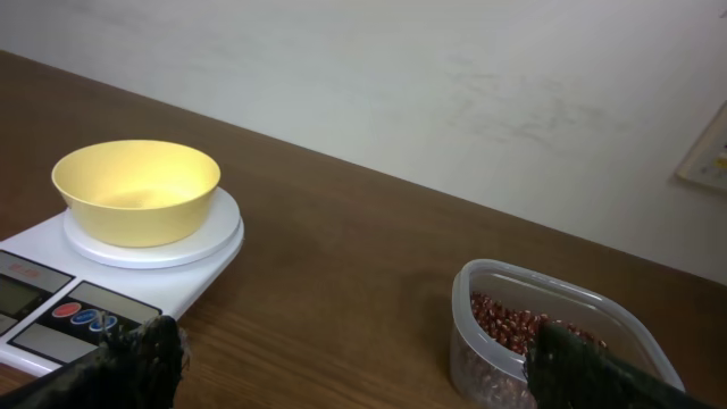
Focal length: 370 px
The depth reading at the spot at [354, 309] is 34 centimetres.
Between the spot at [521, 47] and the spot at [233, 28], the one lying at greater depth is the spot at [233, 28].
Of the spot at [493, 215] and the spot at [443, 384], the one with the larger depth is the spot at [493, 215].
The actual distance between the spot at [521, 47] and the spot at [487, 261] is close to 34 centimetres.
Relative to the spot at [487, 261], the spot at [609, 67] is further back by 17 centimetres.
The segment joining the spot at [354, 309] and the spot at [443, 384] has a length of 10 centimetres.
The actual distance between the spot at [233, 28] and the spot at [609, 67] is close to 56 centimetres.
